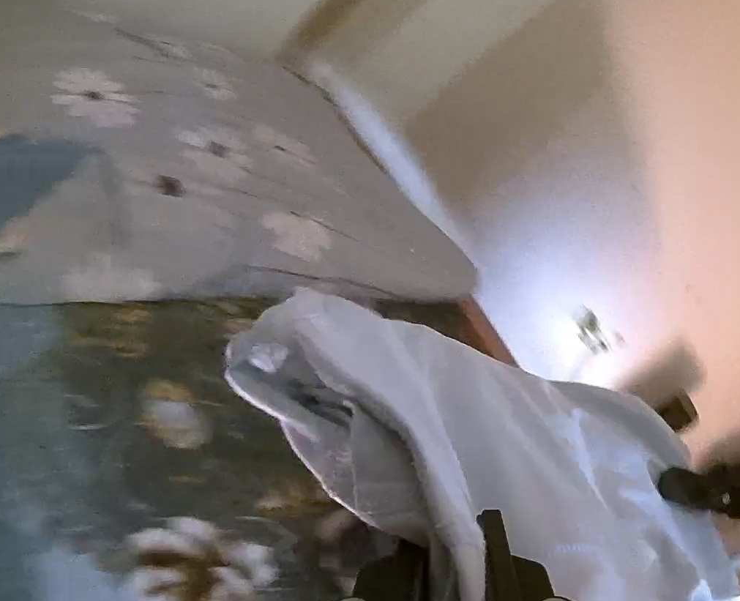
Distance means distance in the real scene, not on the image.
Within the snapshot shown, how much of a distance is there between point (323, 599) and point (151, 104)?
93.7 cm

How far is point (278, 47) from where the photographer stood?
1.666 meters

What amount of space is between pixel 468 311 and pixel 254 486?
743 mm

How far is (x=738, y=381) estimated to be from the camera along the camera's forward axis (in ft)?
4.501

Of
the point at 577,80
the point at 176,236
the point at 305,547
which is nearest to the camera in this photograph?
the point at 305,547

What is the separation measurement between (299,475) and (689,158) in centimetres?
195.0

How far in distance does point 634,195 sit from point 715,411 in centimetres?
102.0

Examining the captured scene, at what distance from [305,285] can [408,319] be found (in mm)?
243

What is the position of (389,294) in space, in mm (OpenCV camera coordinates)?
(36, -11, 873)

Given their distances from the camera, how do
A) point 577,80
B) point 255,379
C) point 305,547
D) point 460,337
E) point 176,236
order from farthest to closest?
point 577,80
point 460,337
point 176,236
point 305,547
point 255,379

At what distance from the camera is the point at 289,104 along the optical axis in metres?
1.267

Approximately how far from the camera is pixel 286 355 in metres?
0.133

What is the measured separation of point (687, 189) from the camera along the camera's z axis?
1.548 metres

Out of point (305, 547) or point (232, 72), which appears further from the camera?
point (232, 72)

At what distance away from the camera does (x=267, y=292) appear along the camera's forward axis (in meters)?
0.701

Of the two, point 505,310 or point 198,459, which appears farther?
point 505,310

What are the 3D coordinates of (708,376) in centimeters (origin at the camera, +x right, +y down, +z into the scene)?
(139.5, 25.3, 146.5)

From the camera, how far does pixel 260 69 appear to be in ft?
4.440

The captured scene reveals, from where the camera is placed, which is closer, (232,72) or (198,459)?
(198,459)

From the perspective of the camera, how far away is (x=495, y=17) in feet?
6.354

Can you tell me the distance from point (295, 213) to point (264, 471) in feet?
1.550

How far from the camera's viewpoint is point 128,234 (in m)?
0.549

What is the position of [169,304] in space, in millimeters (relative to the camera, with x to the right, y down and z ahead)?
(-272, -6, 569)
